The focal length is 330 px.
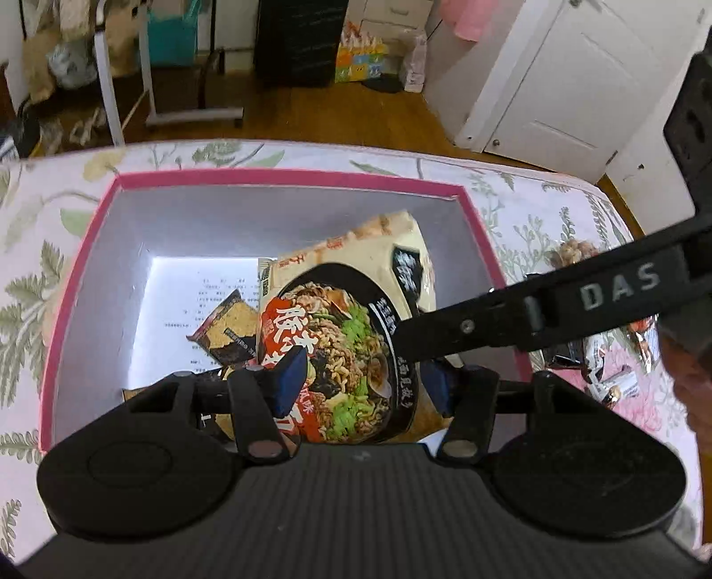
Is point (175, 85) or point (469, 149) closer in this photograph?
point (175, 85)

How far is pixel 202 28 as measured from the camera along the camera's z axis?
3.298ft

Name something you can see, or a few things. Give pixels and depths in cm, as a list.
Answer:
- pink box [285, 178]: 23.8 cm
- floral cloth [534, 196]: 46.8 cm

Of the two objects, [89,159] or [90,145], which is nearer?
[89,159]

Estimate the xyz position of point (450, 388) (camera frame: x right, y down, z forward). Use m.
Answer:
(0.028, 0.036, 0.098)

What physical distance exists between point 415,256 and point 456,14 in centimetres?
143.2

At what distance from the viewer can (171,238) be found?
268 millimetres

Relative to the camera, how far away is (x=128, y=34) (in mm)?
760

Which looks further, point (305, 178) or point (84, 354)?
point (305, 178)

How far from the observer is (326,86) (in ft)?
4.549

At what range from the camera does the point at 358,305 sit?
150 mm

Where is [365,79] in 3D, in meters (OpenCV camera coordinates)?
(0.030, -0.998, 1.484)

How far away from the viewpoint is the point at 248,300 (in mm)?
286

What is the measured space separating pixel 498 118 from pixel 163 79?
138.6 cm

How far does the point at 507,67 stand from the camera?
995 mm

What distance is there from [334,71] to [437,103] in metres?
0.516

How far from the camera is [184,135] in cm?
101.6

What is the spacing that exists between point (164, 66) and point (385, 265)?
1372mm
